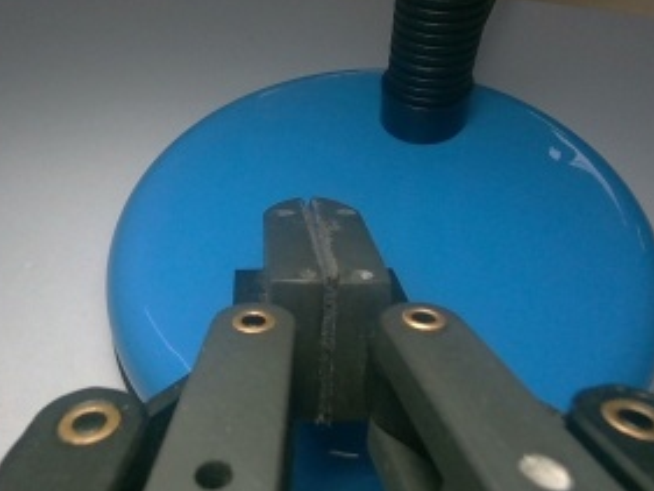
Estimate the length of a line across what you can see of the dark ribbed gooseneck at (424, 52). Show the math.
True span: about 2.0 cm
Edge pixels: (392, 48), (472, 59)
Span in pixels = sqrt((472 - 392)^2 + (59 - 48)^2) = 81 px
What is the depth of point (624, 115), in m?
0.180
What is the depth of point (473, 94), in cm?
15.0
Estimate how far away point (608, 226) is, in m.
0.119
